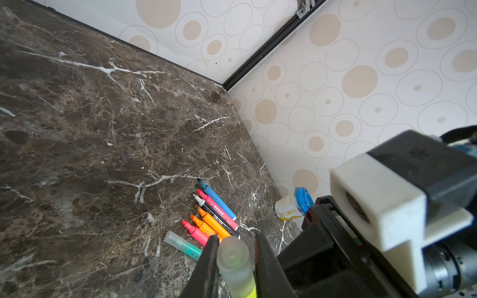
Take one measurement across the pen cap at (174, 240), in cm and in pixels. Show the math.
Physical span ≈ 3.8 cm
Edges: (165, 235), (187, 247)
Apparent span = √((187 - 165)² + (247 - 235)²) = 25 px
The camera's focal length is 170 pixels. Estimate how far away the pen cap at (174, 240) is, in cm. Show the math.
Distance = focal length · physical span / apparent span = 170 · 3.8 / 25 = 25.8 cm
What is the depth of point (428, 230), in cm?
7.6
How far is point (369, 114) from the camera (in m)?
0.590
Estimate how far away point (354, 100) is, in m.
0.606
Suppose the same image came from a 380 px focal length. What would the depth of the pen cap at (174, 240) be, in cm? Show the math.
Distance = focal length · physical span / apparent span = 380 · 3.8 / 25 = 57.8 cm
